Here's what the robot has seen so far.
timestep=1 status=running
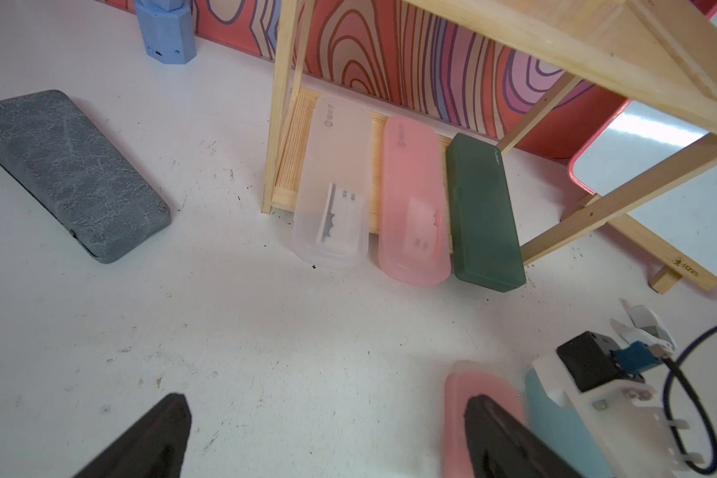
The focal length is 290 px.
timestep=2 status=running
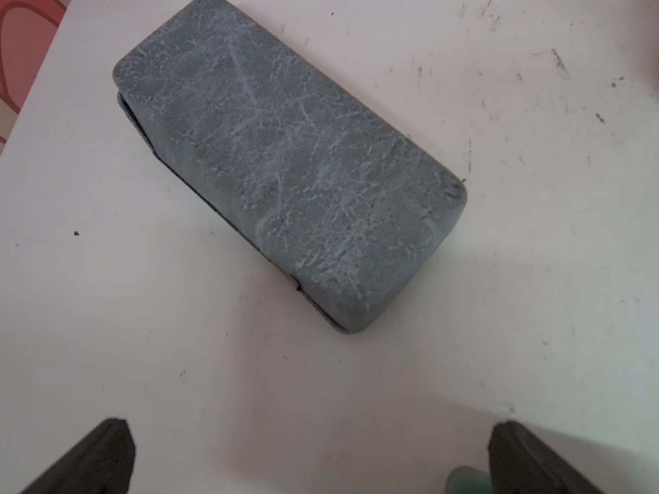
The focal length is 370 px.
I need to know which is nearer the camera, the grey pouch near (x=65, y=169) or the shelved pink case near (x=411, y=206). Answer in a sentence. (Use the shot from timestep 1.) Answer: Between the shelved pink case near (x=411, y=206) and the grey pouch near (x=65, y=169), the nearer to the camera turns out to be the grey pouch.
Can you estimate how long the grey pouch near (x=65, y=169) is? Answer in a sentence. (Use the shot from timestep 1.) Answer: Based on the photo, the length of the grey pouch near (x=65, y=169) is estimated at 164 mm.
